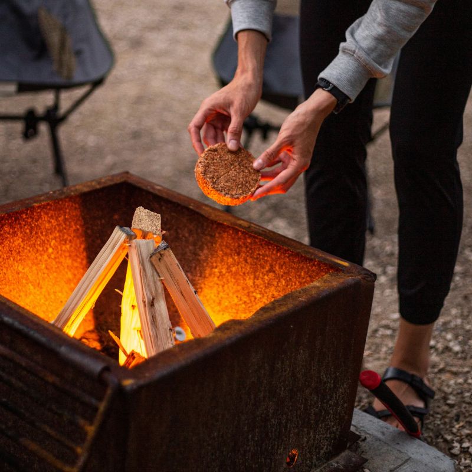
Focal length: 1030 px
> will need to grip the black sandal at (415, 386), how wide is it
0.11 metres.
> How broad is the brown textured disc at (226, 174)?
0.10 metres.
> Is the firewood at (150, 298) or is the black sandal at (415, 386) the farther one from the camera?
The black sandal.
